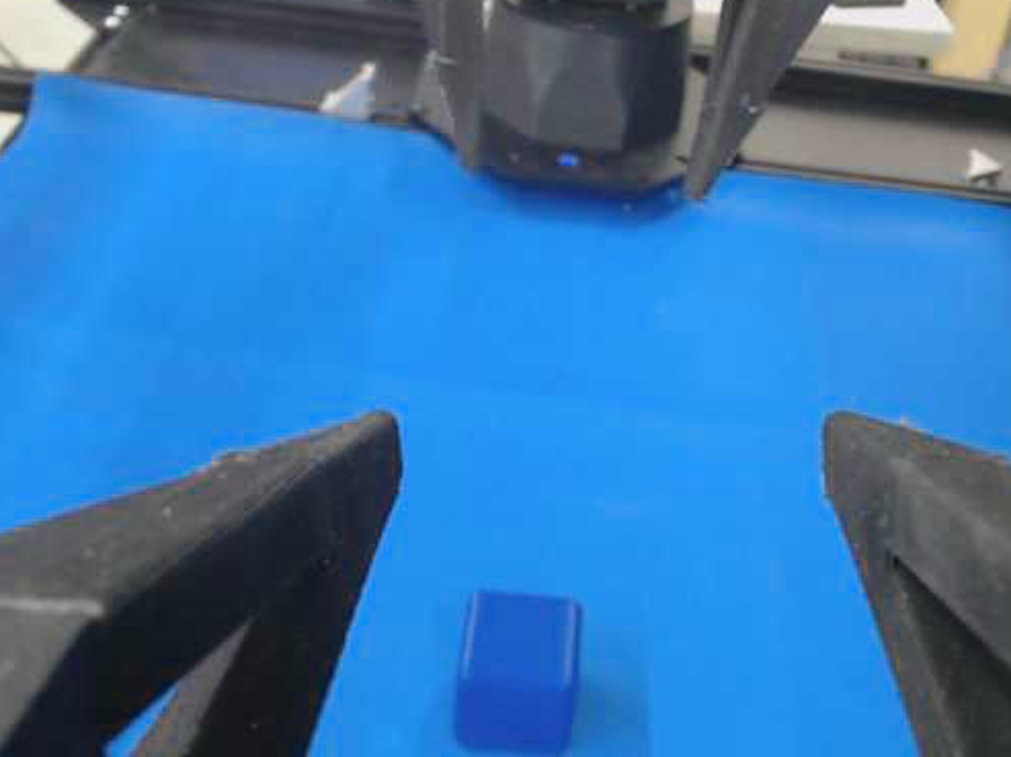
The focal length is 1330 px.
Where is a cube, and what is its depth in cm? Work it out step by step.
Pixel: (519, 667)
Edge pixels: (511, 752), (524, 594)
Apparent size = √((524 − 511)² + (752 − 594)²) = 159 px
Physical size ≈ 5.3 cm
Distance from the camera = focal length × physical size ÷ apparent size = 1330 × 5.3 ÷ 159 = 44.3 cm
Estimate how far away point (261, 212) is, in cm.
69.6
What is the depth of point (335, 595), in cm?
13.8
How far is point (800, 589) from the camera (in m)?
0.54
